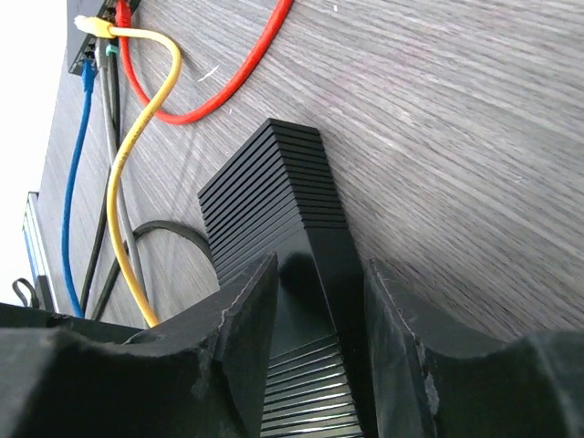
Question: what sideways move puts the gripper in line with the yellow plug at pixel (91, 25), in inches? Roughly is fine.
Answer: Left by 8 inches

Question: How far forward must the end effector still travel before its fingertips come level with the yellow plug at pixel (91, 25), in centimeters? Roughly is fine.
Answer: 27 centimeters

